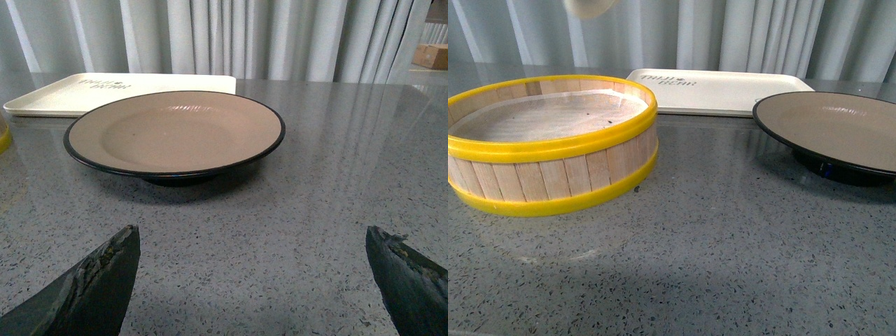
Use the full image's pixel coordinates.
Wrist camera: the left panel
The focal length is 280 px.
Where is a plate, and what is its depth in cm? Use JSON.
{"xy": [176, 133], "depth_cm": 34.9}
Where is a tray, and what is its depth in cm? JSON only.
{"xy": [105, 91], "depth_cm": 57.5}
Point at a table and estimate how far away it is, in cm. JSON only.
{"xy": [316, 231], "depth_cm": 22.6}
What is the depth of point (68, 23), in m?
0.686
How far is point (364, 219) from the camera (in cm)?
24.0
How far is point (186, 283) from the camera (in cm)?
18.2
